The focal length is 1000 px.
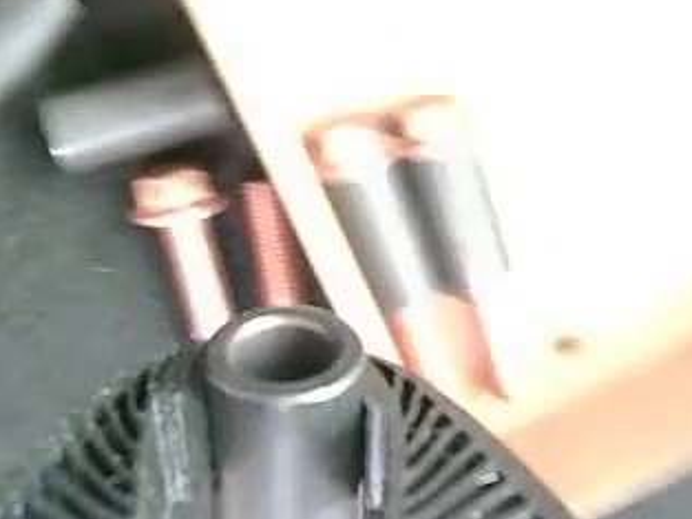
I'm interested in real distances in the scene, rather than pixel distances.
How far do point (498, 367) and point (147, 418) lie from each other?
0.520 ft

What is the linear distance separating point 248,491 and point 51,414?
0.130 metres

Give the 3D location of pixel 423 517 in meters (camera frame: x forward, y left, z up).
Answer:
(0.103, -0.008, -0.026)

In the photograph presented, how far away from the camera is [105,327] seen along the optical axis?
238 millimetres

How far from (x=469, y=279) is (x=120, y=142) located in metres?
0.090

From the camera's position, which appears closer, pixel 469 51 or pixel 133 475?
pixel 133 475

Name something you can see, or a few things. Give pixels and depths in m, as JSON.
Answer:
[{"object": "box", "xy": [668, 38], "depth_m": 0.256}, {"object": "sleeve", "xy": [288, 480], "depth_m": 0.121}]

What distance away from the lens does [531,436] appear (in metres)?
0.264

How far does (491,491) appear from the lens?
10.6 centimetres

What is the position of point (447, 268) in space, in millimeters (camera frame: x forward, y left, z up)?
(243, -24, -2)

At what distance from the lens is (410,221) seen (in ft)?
0.780

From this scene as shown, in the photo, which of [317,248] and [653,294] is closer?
[317,248]

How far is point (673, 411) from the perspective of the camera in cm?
26.0

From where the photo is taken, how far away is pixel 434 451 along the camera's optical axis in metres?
0.112

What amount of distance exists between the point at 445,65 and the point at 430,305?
0.192 feet

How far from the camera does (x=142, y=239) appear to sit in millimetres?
235

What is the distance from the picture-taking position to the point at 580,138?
0.840ft

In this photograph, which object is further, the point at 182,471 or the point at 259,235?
the point at 259,235
